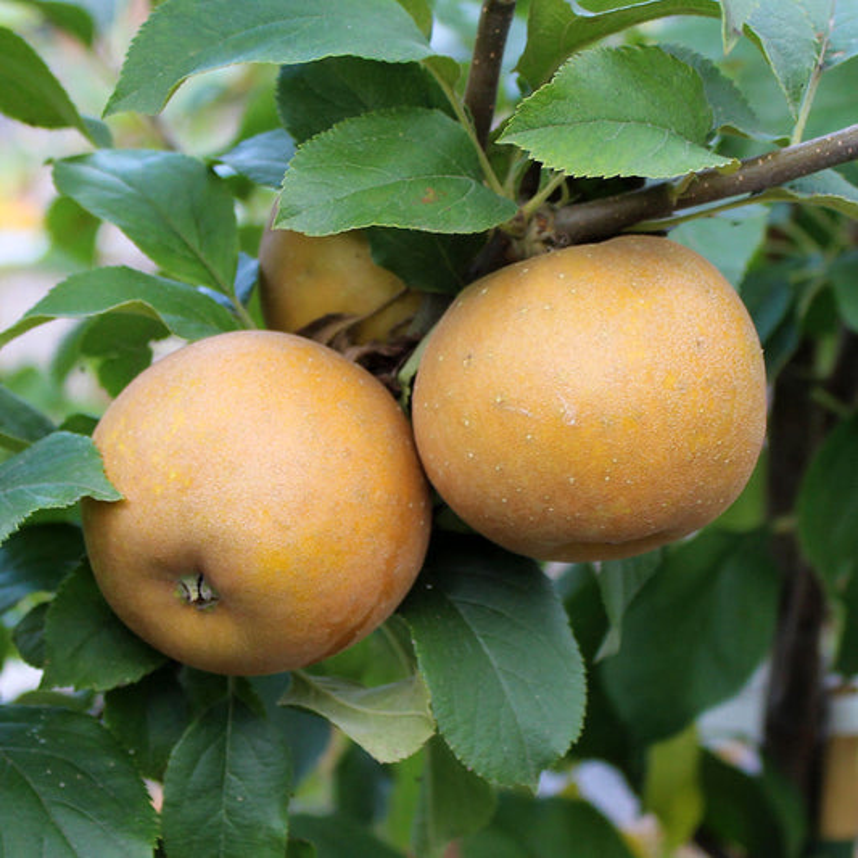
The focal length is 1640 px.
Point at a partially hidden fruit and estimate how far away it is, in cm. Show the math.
Position in the image: (593, 401)
Edges: (422, 456), (757, 346)
Span in pixels = √((757 - 422)² + (456 - 346)²) = 353 px
True span ≈ 7.2 cm
Distance = focal length · true span / span in pixels = 1640 · 7.2 / 353 = 33.5 cm
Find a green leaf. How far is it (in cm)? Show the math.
Position in the image: (496, 660)
Edges: (454, 538), (535, 783)
Span in pixels = √((535 - 454)² + (783 - 538)²) = 258 px
True span ≈ 5.8 cm
Distance = focal length · true span / span in pixels = 1640 · 5.8 / 258 = 36.9 cm
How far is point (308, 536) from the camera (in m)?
0.335
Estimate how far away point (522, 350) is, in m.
0.332
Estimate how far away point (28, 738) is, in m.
0.370
